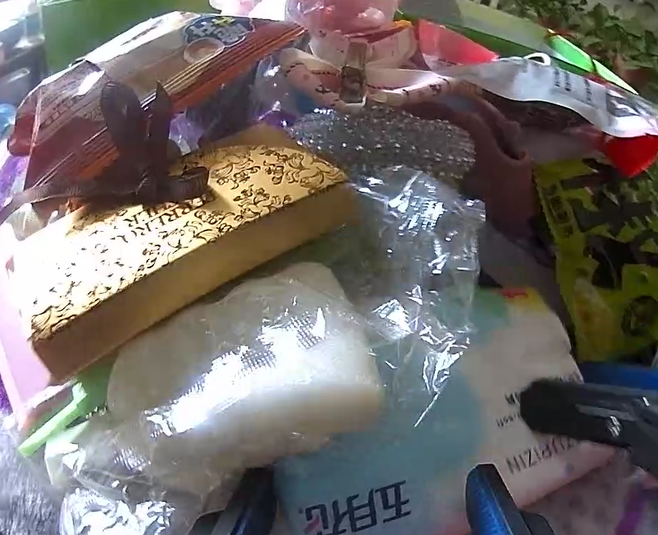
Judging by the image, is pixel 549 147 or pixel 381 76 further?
pixel 549 147

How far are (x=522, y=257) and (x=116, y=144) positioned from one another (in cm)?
18.1

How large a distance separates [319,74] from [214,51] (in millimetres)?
37

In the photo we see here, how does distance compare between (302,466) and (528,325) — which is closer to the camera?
(302,466)

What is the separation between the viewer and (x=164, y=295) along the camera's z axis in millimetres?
107

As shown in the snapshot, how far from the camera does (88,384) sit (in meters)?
0.10

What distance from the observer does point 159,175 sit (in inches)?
4.75

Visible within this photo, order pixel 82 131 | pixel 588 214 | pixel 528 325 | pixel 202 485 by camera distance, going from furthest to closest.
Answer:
1. pixel 588 214
2. pixel 528 325
3. pixel 82 131
4. pixel 202 485

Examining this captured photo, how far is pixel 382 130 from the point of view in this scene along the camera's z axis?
5.70 inches

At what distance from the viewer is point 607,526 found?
0.389 ft

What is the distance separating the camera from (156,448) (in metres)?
0.09

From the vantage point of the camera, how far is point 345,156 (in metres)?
0.14

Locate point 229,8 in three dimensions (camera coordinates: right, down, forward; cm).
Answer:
(-5.4, -13.7, 19.8)

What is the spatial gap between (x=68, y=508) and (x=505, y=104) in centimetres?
20.4

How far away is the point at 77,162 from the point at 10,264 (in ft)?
0.21

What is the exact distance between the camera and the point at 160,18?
0.495ft

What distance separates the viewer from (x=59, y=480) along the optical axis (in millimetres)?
96

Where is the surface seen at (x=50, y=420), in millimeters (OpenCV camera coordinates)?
(-85, 40, 108)

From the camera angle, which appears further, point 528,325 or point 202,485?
point 528,325

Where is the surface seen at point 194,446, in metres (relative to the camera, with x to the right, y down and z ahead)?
(-0.032, 0.039, 0.092)

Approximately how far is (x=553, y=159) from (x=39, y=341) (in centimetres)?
20.4

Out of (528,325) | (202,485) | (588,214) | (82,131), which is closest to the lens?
(202,485)

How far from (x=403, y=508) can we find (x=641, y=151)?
0.16m
